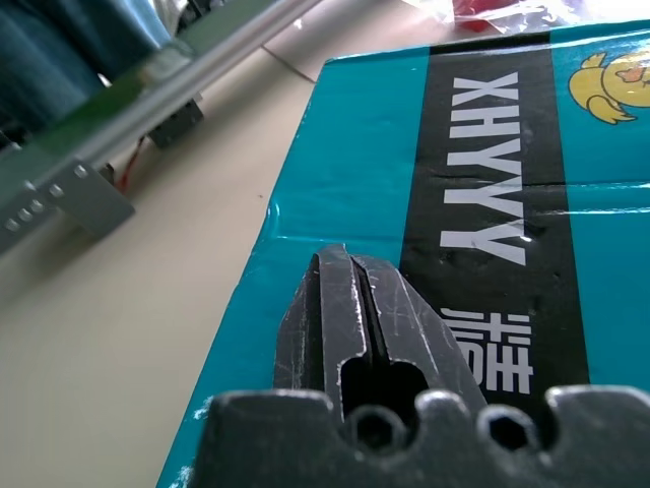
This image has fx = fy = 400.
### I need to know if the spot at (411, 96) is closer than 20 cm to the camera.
Yes

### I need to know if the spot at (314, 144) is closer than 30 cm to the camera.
Yes

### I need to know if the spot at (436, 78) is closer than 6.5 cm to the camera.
No

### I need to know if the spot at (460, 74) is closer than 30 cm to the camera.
Yes

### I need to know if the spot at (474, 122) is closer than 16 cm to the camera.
Yes

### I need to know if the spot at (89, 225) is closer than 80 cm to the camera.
Yes

